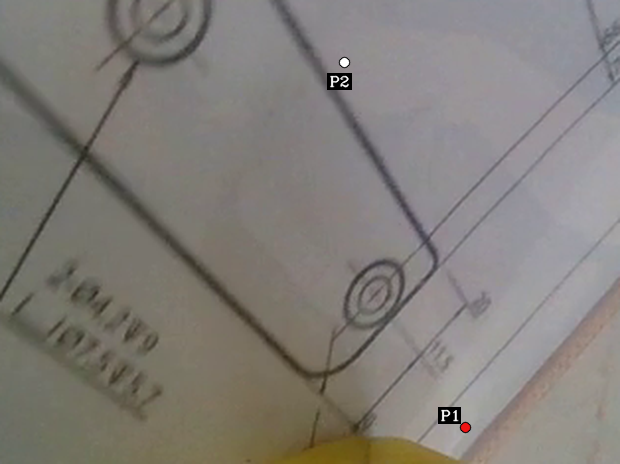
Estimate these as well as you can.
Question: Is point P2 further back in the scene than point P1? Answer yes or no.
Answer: no

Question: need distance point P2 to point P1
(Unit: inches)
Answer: Around 2.3 inches, point to point.

